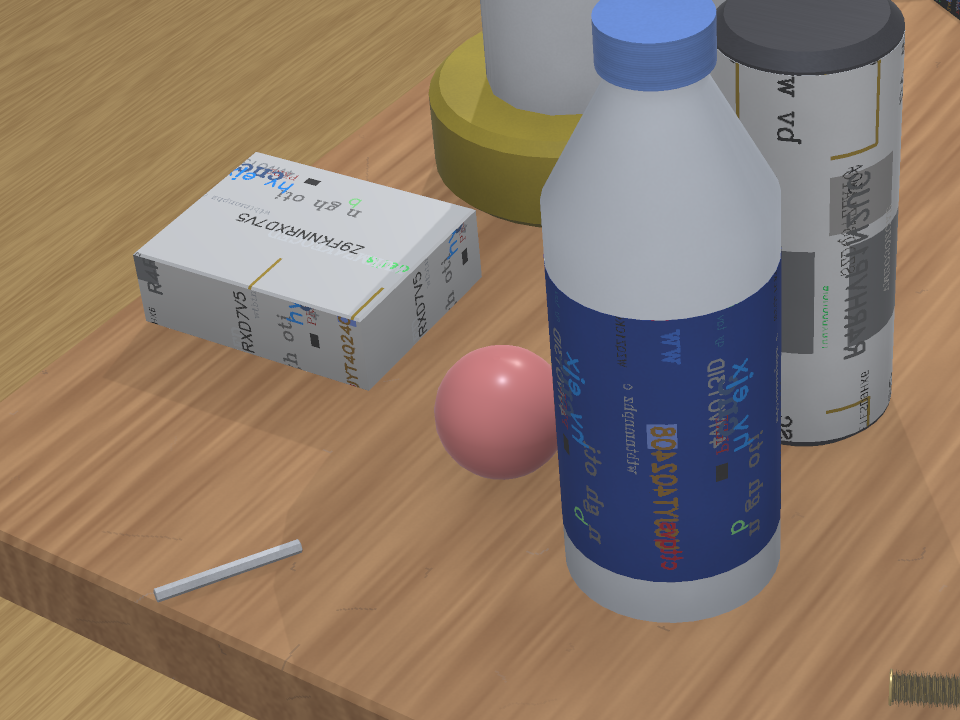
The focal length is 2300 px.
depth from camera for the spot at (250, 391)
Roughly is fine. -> Around 73 centimetres
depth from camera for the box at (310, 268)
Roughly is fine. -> Around 73 centimetres
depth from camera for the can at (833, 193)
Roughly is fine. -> Around 63 centimetres
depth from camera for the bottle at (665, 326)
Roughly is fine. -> Around 57 centimetres
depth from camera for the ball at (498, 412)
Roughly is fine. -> Around 66 centimetres
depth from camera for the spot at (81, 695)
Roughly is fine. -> Around 171 centimetres
